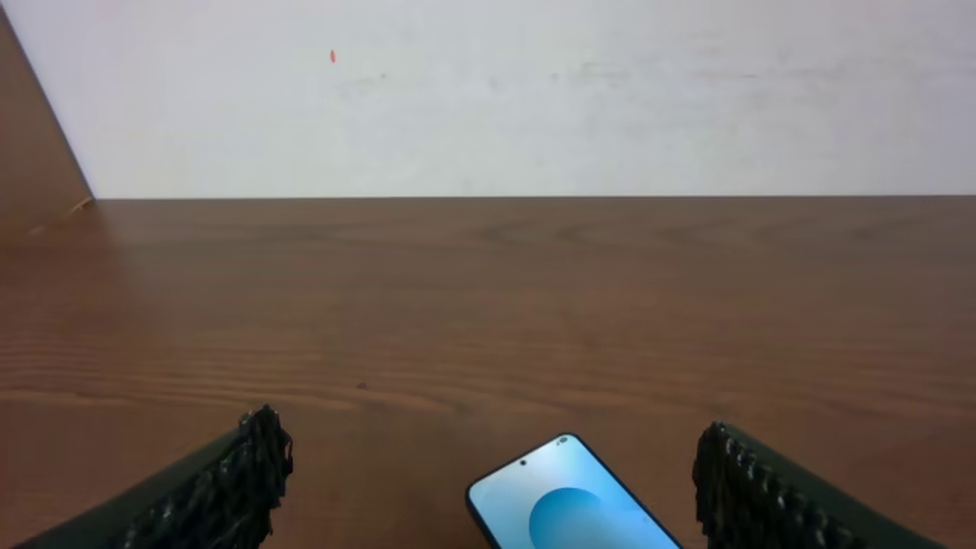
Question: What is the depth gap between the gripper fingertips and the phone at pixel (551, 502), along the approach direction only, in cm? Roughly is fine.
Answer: Looks like 11 cm.

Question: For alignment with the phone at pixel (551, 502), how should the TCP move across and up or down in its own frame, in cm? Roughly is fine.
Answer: Shift 3 cm to the right and 14 cm down.

